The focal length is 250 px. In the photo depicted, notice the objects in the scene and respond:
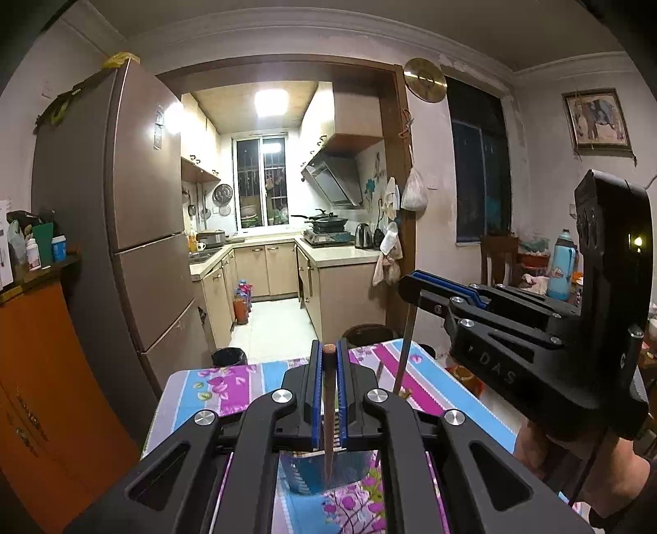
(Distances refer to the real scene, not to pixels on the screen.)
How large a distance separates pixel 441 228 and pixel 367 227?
2.160 ft

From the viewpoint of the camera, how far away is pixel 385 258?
1.600m

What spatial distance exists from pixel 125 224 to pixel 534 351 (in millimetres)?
924

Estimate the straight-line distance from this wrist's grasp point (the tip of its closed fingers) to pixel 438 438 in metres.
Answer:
0.080

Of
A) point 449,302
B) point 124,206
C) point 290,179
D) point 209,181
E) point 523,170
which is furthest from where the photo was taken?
point 290,179

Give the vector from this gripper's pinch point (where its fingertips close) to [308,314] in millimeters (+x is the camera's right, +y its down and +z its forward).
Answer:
(-205, 337, 2596)

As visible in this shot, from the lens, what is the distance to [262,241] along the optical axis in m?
3.014

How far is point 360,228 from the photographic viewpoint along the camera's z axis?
6.647 ft

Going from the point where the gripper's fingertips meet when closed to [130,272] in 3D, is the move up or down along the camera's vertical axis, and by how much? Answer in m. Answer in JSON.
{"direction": "up", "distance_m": 0.058}

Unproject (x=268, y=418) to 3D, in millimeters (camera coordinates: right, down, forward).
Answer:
(-17, 40, 64)

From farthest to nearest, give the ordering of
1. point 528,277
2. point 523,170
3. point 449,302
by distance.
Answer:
point 523,170 > point 528,277 > point 449,302

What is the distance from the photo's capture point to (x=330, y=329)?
1.881 m

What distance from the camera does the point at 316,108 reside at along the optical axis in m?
1.872

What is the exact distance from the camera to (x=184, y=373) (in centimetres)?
62.7

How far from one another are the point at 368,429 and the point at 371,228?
211.0 centimetres

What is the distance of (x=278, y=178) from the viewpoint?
3368 mm

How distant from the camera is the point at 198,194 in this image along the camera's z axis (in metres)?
2.961

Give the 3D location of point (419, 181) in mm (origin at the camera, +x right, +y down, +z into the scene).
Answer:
(548, -588, 1360)

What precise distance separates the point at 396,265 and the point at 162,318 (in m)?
1.350

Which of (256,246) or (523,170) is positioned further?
(256,246)

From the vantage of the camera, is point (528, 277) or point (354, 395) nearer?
point (354, 395)

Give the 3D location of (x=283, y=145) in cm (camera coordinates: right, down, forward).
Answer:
(-62.4, -193.1, 322.7)

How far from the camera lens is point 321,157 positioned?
208.5cm

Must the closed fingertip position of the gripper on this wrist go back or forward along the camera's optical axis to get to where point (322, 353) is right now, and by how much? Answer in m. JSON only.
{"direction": "back", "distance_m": 0.021}

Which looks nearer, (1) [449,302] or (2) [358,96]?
(1) [449,302]

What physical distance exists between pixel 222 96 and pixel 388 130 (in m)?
1.586

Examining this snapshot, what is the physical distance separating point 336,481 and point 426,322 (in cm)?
154.7
